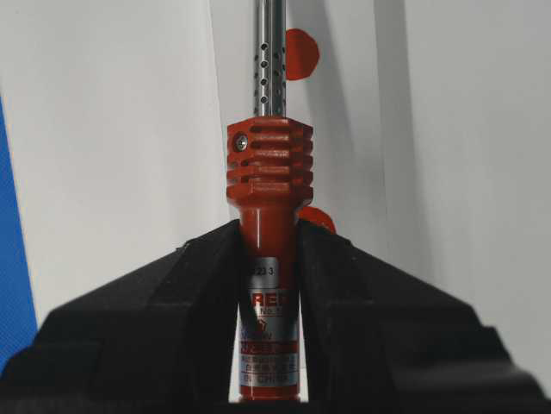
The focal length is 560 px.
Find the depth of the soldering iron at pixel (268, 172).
About 145 mm.
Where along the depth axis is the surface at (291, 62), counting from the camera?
About 187 mm.
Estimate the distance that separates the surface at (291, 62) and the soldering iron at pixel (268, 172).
About 59 mm.
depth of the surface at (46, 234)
About 225 mm.
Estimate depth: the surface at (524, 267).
About 208 mm.
